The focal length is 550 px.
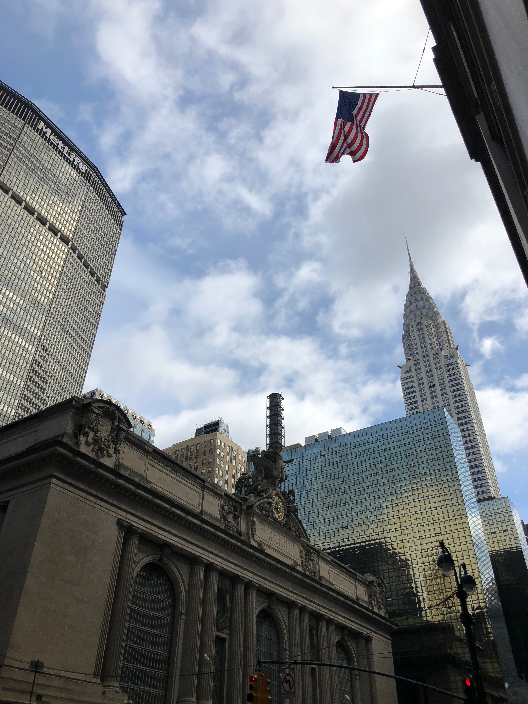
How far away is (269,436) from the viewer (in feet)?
234

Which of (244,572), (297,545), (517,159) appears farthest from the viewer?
(297,545)

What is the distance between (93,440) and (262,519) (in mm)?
18604

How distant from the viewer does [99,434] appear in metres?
33.2

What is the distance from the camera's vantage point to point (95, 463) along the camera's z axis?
31.5 meters

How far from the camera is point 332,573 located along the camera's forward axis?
55062 millimetres

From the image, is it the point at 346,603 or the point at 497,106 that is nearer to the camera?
the point at 497,106

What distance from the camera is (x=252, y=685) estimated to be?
18.9 metres

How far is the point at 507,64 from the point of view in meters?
9.23

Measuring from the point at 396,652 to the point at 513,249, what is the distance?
66103mm

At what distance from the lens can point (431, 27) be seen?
1919 cm

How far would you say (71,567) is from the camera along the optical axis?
28547 millimetres

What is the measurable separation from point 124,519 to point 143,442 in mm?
5583

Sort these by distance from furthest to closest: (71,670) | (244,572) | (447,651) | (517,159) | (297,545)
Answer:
(447,651)
(297,545)
(244,572)
(71,670)
(517,159)

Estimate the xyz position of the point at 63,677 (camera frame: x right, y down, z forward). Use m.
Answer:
(-9.47, 15.43, 26.06)

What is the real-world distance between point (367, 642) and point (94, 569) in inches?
1435

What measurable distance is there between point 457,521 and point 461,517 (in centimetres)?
78

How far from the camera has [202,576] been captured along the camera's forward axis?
3681cm

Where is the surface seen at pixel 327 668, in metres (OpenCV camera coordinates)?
(5.44, 27.21, 47.28)

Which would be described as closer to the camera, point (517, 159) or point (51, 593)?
point (517, 159)

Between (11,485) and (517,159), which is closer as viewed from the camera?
(517,159)

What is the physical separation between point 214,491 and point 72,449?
566 inches

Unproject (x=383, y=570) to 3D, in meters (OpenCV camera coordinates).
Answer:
(17.23, 31.45, 79.38)
